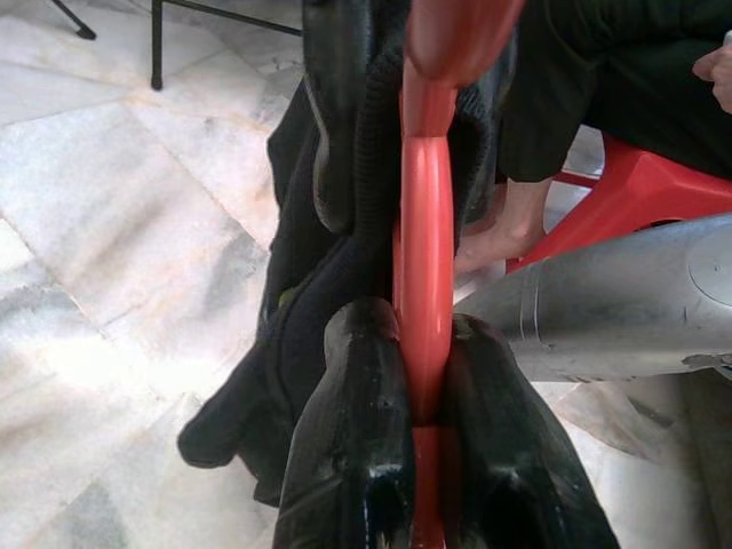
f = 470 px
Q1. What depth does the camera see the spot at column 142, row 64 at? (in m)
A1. 1.087

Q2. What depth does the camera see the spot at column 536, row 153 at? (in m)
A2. 0.656

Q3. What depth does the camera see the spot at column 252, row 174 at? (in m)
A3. 1.004

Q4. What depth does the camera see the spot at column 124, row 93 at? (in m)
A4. 1.043

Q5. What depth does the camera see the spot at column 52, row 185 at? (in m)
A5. 0.917

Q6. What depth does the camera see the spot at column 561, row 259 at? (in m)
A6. 0.325

